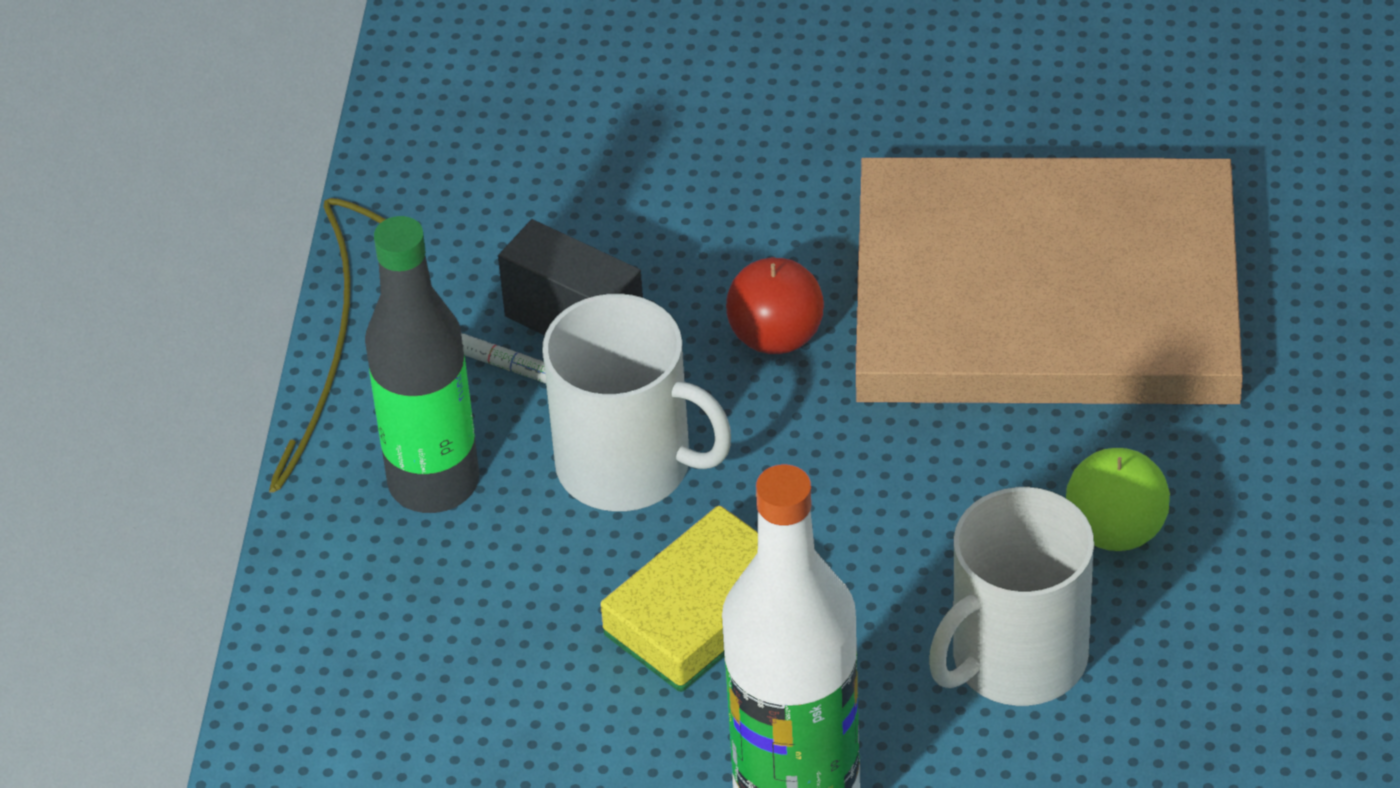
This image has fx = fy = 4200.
Say the depth of the sponge at (682, 600). Answer in a sentence. Answer: The sponge at (682, 600) appears at a camera distance of 8.5 ft.
What's the depth of the bottle at (419, 378) in this frame? Answer in a sentence. Answer: The distance from the camera to the bottle at (419, 378) is 8.5 ft.
Quick one: depth of the mug at (1005, 622)? Answer in a sentence. Answer: The distance from the camera to the mug at (1005, 622) is 8.3 ft.
Checking: how far is the sponge at (682, 600) from the mug at (1005, 622)? Answer in a sentence. Answer: A straight line from the sponge at (682, 600) to the mug at (1005, 622) would be 0.7 ft long.
Judge whether the point at (780, 534) lies more than 16 ft away from the camera. Yes or no? Answer: no
how far away is the point at (646, 397) from the camera in this shot
Answer in a sentence. Answer: The estimated depth of the point at (646, 397) from the camera is 8.6 ft.
What is the true 3D distance from the point at (981, 191) to the bottle at (419, 378)? Answer in a sentence. Answer: A straight line from the point at (981, 191) to the bottle at (419, 378) would be 1.5 ft long.
Where along the depth axis is the point at (981, 191), counting from the camera? Answer in a sentence. Answer: The point at (981, 191) has a depth from the camera of 9.2 ft.
